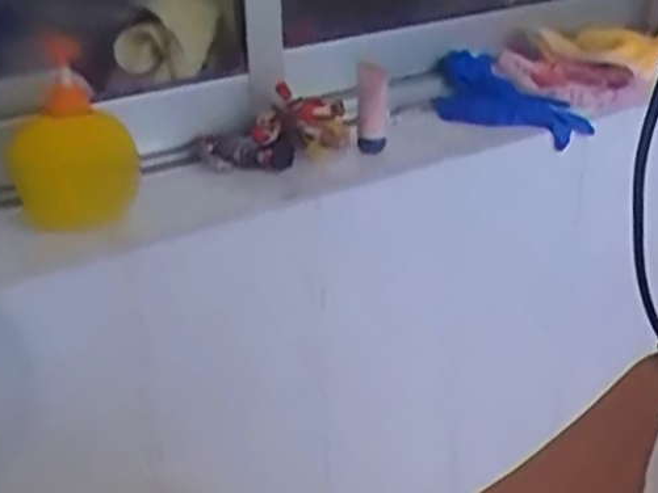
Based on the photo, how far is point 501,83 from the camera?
3.719ft

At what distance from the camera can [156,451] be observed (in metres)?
0.897

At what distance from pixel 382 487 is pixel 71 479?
38.7 centimetres

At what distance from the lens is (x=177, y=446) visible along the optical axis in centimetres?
90.9

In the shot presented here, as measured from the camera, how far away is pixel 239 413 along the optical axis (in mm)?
952

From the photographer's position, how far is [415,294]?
1.089 m

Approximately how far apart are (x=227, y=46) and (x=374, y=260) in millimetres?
295

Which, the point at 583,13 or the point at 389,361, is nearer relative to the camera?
the point at 389,361

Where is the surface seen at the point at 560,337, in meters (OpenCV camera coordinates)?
(0.303, 0.120, 1.192)

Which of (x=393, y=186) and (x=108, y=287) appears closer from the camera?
(x=108, y=287)

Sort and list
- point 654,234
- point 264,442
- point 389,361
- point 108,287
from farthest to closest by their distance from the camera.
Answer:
point 654,234 → point 389,361 → point 264,442 → point 108,287

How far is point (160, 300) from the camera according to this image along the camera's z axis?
84.9cm

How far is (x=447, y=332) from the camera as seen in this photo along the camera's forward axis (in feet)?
3.687

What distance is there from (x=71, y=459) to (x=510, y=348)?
22.67 inches

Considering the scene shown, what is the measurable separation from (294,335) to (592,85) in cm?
50.8

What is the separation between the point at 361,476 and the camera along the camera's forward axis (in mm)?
1068

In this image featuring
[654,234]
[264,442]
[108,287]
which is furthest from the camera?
[654,234]

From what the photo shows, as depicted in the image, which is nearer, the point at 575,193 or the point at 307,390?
the point at 307,390

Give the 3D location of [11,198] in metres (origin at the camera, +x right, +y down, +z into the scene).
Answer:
(-0.306, -0.046, 0.878)

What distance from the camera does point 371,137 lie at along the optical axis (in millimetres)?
989

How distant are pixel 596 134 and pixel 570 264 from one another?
0.171 m

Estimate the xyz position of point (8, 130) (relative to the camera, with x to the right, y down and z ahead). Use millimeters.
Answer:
(-361, -131, 1029)

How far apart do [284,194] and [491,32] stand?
0.460 m
